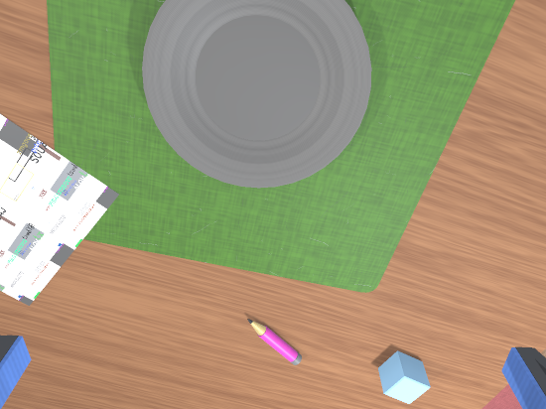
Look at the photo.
Of point column 147, row 184 and the plate @ column 256, row 75, which lies nearer to the camera? the plate @ column 256, row 75
Is the marker @ column 276, row 342 less than 0.9 m away from where the picture was taken? yes
Find the distance between point column 41, row 188 and the camera. A rough figure will do. roughly 0.42 m
Report the point-to-point distance between the cube @ column 403, row 377 and the marker @ column 276, row 342. A rough figure will do. roughly 0.16 m
Which has the larger distance to the camera, the cube @ column 403, row 377 or point column 447, row 92? the cube @ column 403, row 377
